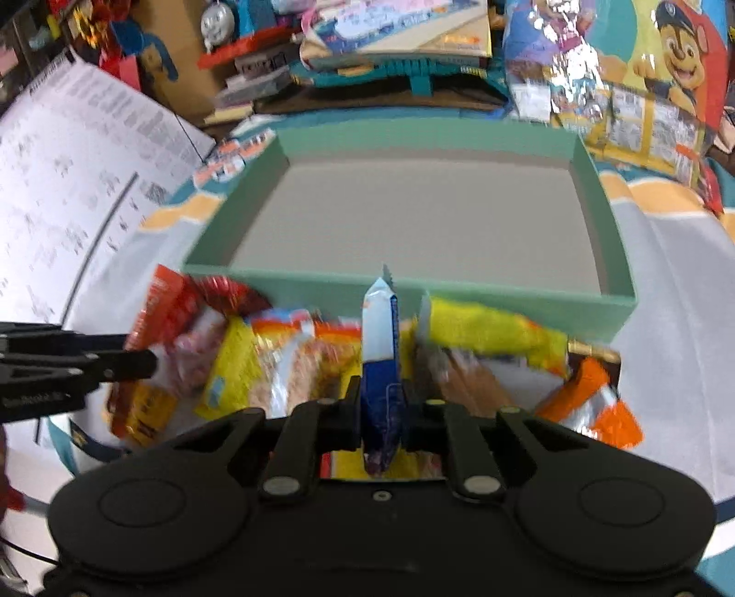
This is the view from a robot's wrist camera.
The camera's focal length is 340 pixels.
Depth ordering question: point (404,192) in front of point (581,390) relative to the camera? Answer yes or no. No
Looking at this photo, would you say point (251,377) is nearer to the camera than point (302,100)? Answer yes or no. Yes
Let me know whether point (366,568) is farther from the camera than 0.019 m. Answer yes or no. Yes
